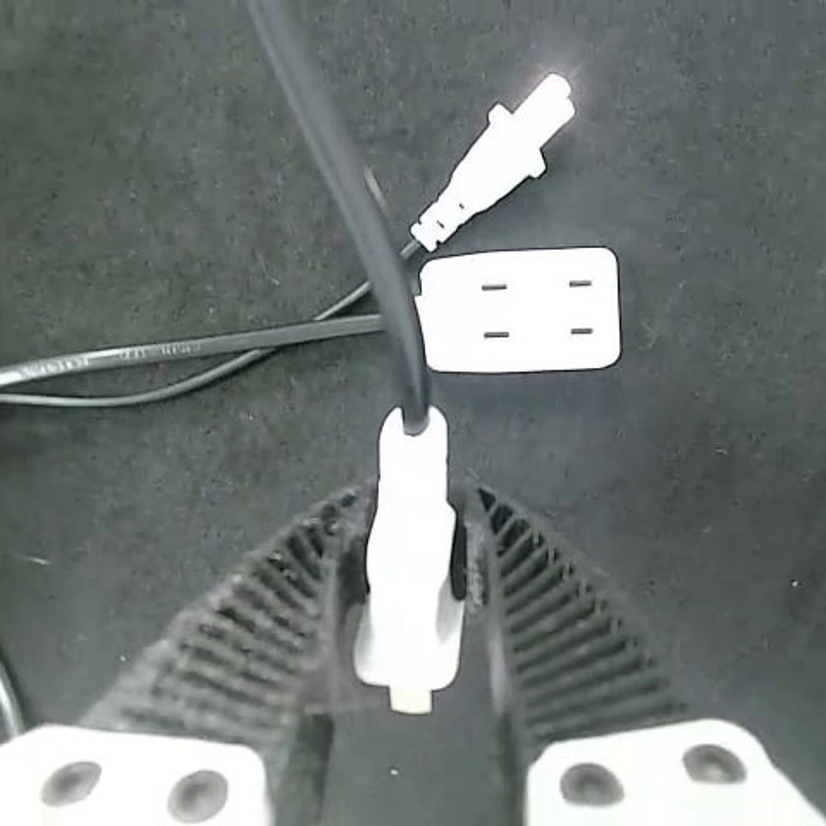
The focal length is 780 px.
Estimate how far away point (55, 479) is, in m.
0.205
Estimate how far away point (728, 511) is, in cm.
21.0
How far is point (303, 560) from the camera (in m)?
0.109
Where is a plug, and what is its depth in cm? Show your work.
Location: (408, 570)
Opposite edges: (366, 553), (452, 564)
Size in the image = sqrt((452 - 366)^2 + (564 - 553)^2) = 87 px
Actual size: about 1.3 cm
Distance = focal length * actual size / size in the image = 780 * 1.3 / 87 = 11.7 cm
